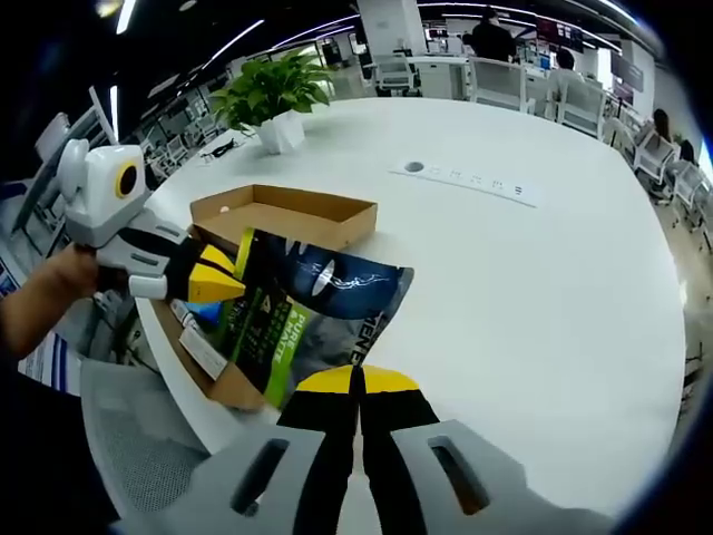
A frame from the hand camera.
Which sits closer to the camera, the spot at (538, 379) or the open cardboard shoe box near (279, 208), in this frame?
The spot at (538, 379).
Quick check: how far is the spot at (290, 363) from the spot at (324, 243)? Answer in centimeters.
Around 14.3 cm.
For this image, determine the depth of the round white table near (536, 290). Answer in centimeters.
Around 23.5 cm.
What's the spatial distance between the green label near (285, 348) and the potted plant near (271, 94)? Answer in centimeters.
Around 65.8 cm.
